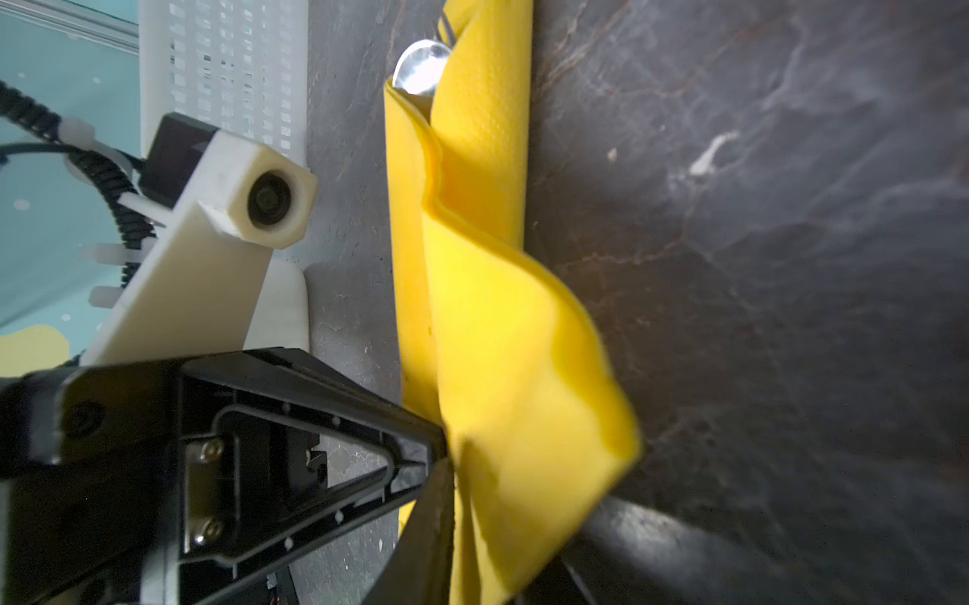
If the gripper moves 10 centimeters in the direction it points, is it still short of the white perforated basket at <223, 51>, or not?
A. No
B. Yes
B. Yes

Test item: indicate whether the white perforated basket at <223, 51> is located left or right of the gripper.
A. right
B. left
B. left

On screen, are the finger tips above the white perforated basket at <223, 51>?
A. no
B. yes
A. no

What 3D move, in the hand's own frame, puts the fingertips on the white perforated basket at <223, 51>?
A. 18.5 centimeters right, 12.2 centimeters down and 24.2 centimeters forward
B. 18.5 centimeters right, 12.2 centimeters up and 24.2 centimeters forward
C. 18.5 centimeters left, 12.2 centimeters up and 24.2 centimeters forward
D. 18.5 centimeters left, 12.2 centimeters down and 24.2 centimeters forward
C. 18.5 centimeters left, 12.2 centimeters up and 24.2 centimeters forward

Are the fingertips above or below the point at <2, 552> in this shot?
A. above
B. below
A. above

